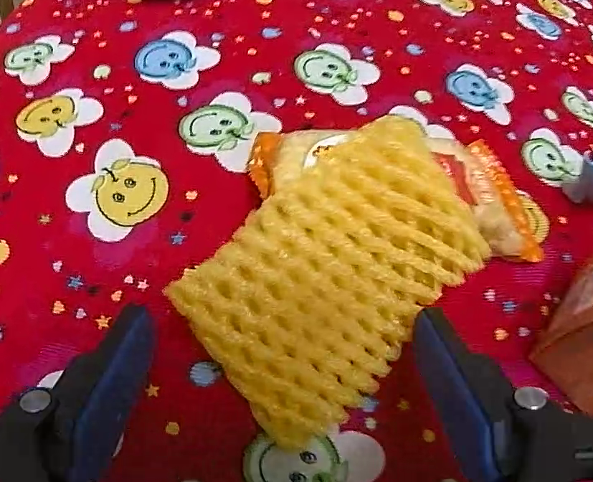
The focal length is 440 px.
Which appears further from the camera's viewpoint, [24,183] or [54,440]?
[24,183]

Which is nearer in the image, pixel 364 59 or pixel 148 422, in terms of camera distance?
pixel 148 422

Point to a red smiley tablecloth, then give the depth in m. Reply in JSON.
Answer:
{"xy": [165, 110], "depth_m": 0.167}

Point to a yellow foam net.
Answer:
[330,267]

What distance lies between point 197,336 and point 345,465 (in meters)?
0.056

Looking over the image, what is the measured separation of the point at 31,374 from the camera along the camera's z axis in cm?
11.3

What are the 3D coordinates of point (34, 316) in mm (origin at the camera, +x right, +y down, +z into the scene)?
(-83, 26, 122)

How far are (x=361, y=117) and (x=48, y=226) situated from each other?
0.421 ft

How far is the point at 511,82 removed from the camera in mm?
201

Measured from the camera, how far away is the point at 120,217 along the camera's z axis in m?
0.142

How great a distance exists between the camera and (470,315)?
0.139 m

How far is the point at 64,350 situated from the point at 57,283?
0.023 meters

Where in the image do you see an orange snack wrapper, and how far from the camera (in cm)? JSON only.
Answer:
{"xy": [499, 199], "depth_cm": 14.4}

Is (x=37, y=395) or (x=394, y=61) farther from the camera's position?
(x=394, y=61)

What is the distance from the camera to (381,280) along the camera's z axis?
0.377 feet

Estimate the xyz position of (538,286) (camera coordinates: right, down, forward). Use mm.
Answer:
(89, 19, 145)

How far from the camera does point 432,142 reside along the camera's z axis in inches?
5.90

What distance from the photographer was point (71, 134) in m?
0.156

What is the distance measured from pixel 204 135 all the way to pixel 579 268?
0.158 meters

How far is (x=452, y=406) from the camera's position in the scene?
0.088 m
